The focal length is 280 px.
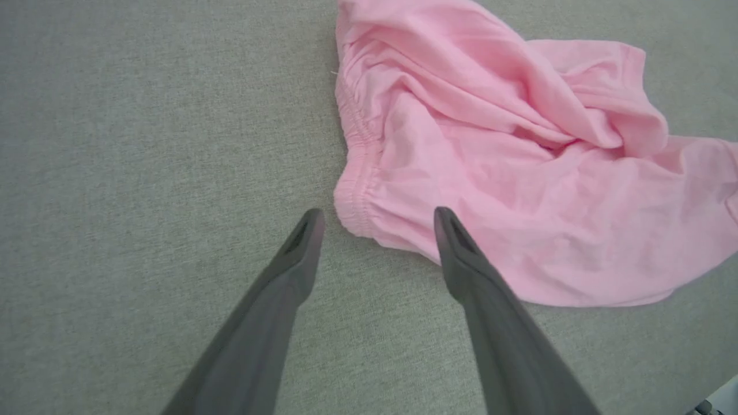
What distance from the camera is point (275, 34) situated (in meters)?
0.204

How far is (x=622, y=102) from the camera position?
0.189 m

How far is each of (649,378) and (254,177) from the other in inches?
12.33

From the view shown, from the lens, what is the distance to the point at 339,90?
180mm

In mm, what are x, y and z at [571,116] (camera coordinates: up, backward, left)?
(53, -182, -135)

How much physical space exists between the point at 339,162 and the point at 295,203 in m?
0.038

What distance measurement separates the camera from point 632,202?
18.8 centimetres

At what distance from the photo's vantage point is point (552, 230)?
168 millimetres

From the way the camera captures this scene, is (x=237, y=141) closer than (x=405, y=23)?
No

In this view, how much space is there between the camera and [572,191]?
18.3 centimetres

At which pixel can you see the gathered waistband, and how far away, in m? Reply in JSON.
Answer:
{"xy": [354, 190], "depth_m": 0.147}

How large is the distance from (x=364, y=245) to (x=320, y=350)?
0.209 feet

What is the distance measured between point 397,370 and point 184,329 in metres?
0.119

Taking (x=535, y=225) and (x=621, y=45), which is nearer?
(x=535, y=225)

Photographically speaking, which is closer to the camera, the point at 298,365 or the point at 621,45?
the point at 298,365

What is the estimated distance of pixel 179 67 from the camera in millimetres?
185

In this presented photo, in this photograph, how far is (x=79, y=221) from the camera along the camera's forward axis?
0.155m

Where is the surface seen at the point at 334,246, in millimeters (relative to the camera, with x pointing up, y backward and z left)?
(-30, -171, 19)
